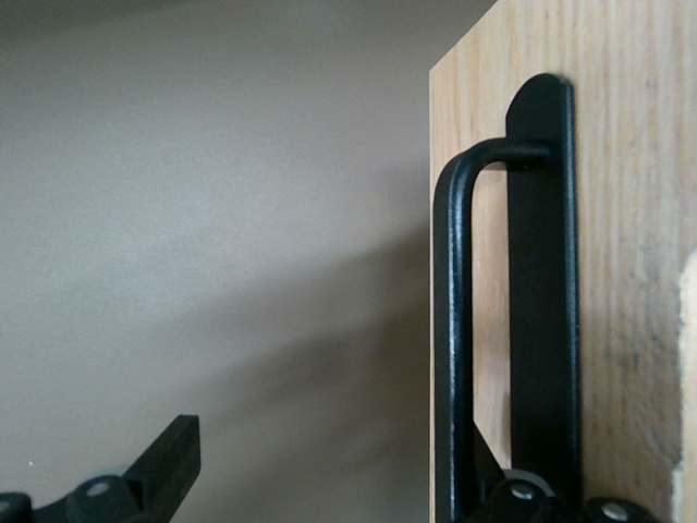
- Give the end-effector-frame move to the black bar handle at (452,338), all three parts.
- right 39 mm, up 41 mm and back 44 mm
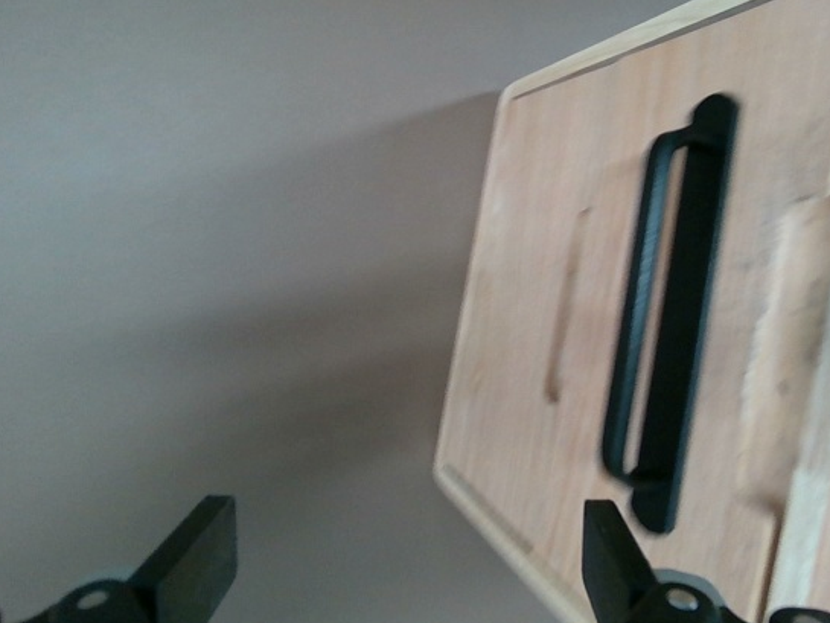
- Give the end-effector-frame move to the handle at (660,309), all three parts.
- right 105 mm, up 27 mm and forward 98 mm
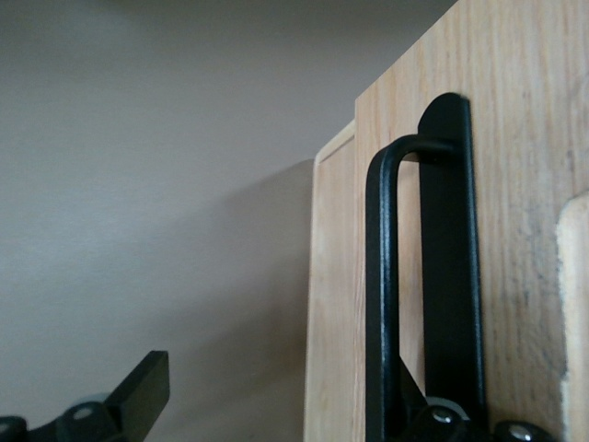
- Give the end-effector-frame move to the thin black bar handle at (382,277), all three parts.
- right 40 mm, up 43 mm and back 41 mm
